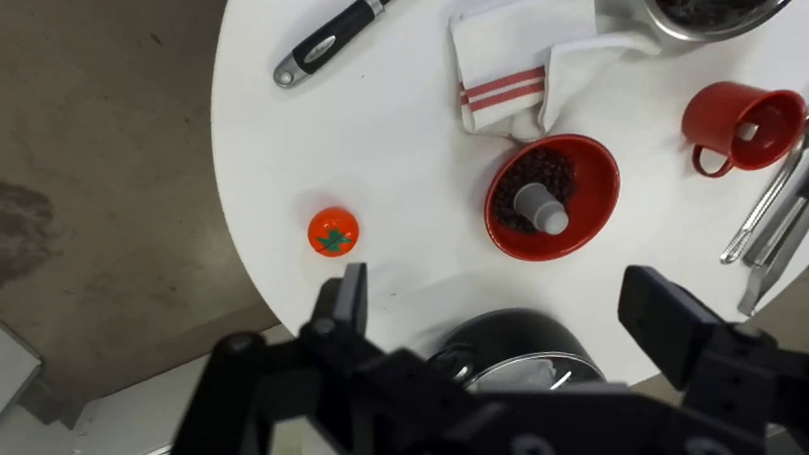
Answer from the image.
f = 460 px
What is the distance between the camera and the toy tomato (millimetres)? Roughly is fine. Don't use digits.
Five hundred thirty millimetres.

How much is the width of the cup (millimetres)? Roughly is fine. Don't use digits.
Forty millimetres.

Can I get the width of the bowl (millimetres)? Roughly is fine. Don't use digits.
One hundred sixty-three millimetres.

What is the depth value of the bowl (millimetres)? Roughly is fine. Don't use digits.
Five hundred seventy-three millimetres.

